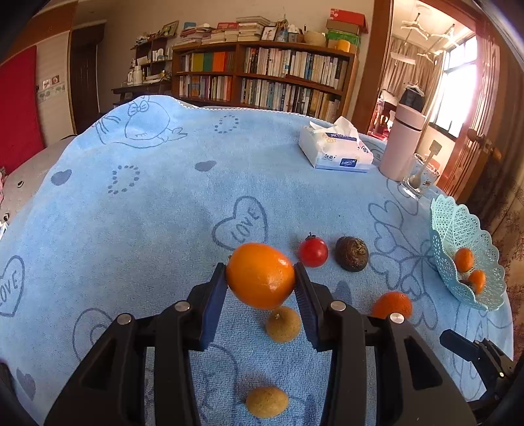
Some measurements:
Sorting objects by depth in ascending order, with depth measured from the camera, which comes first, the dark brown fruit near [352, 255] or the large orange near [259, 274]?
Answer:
the large orange
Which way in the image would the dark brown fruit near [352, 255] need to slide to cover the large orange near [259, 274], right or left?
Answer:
left
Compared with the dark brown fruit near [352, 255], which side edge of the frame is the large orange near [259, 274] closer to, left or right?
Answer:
left
